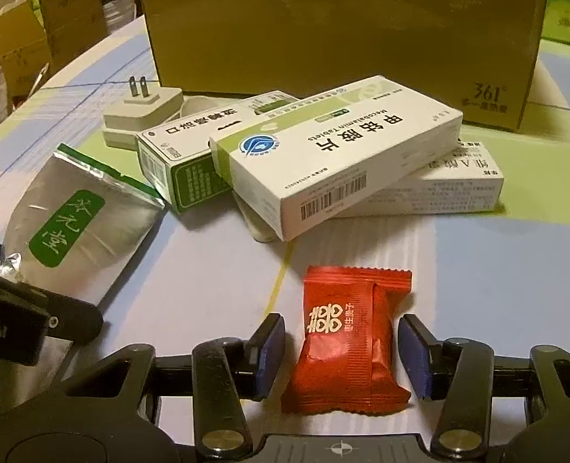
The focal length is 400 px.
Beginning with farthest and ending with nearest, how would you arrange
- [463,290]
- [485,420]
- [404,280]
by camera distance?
[463,290], [404,280], [485,420]

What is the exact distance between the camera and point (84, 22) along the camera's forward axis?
3.621ft

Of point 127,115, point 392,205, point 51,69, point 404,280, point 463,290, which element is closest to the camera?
point 404,280

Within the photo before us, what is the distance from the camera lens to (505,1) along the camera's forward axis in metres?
0.210

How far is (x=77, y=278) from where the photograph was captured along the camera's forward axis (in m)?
0.174

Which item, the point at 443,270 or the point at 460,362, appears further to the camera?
the point at 443,270

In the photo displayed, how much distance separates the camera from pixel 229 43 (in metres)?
0.313

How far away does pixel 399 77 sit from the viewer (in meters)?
0.283

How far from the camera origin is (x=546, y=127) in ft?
0.919

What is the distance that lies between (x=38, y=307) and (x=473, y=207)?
22.0cm

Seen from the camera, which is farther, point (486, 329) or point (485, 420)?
point (486, 329)

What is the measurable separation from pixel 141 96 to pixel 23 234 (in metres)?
0.176

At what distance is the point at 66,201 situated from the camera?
19.1 centimetres

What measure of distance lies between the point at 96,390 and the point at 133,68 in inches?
17.99

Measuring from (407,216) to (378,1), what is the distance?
0.156m

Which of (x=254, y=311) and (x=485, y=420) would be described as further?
(x=254, y=311)

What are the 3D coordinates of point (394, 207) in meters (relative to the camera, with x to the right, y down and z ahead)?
(0.059, -0.013, 0.214)

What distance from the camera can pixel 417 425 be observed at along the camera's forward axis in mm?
123

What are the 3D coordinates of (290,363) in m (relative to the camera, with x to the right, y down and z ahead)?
(0.001, 0.051, 0.151)

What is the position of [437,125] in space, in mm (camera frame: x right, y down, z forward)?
(77, -55, 192)

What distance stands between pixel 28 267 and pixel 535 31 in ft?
1.085

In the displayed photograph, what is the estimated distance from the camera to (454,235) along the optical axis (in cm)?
20.4

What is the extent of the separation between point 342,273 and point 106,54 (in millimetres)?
522
